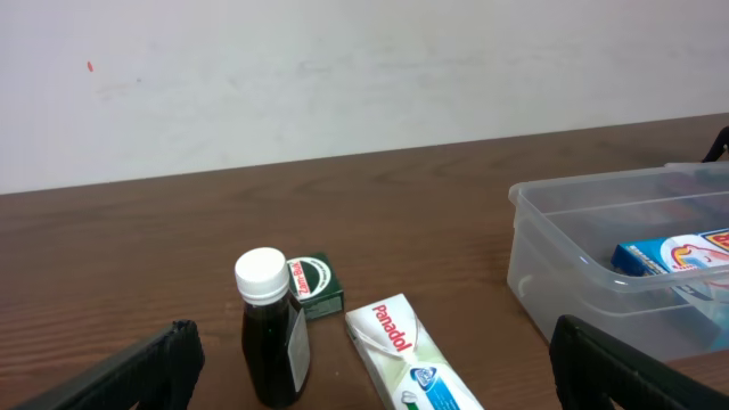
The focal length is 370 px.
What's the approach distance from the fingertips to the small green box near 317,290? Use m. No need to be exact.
The fingertips would come level with the small green box near 317,290 after a forward move of 0.18 meters.
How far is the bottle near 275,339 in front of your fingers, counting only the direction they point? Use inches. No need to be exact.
In the gripper's forward direction, the gap from the tips to the bottle near 275,339 measures 4 inches.
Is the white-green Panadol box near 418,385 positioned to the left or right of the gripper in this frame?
With respect to the fingers, the white-green Panadol box near 418,385 is located on the right.
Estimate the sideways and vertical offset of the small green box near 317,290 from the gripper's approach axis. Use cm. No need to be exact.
In the gripper's own frame, pointing the fingers straight at the small green box near 317,290 calls for a shift of 4 centimeters left and 13 centimeters down.
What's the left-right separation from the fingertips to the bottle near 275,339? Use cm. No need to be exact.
Taken left-right from the claw, the bottle near 275,339 is located 5 centimeters left.
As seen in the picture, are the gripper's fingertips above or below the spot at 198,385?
In the picture, the gripper's fingertips are above the spot at 198,385.
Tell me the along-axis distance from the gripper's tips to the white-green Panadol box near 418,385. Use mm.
The remaining forward travel before the fingers are even with the white-green Panadol box near 418,385 is 87 millimeters.
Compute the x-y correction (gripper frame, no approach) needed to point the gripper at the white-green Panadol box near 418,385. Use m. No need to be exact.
The sideways and vertical offset from the gripper's axis to the white-green Panadol box near 418,385 is 0.03 meters right and 0.13 meters down.
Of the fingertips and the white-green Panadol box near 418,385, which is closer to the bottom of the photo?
The white-green Panadol box near 418,385 is nearer the bottom of the photo than the fingertips.
